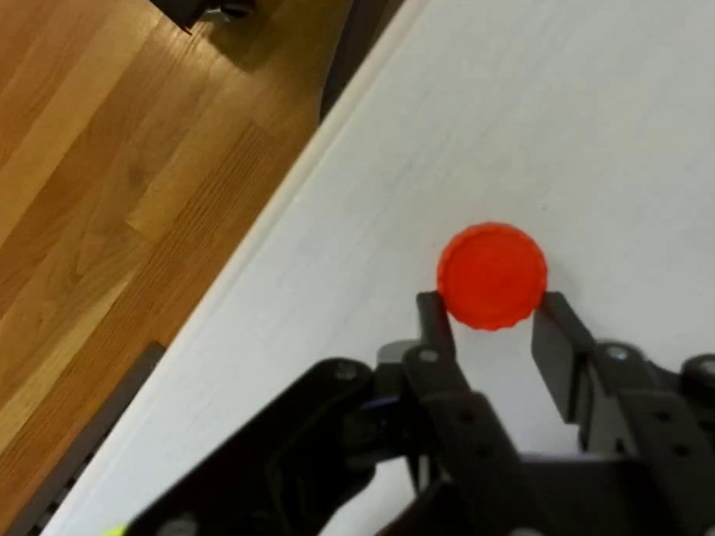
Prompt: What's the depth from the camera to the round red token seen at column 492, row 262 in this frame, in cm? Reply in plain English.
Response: The distance between the lens and the round red token seen at column 492, row 262 is 16.4 centimetres.

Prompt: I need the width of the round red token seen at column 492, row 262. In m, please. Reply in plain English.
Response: Width-wise, the round red token seen at column 492, row 262 comes in at 0.031 metres.

